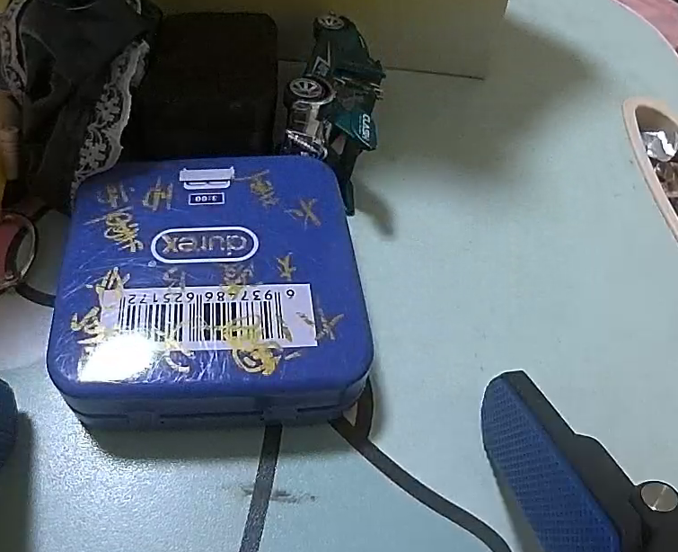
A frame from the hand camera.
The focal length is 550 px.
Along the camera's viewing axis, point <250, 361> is 10.1 centimeters out.
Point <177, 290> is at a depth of 10.7 centimeters.
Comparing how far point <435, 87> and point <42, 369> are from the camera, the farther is point <435, 87>.
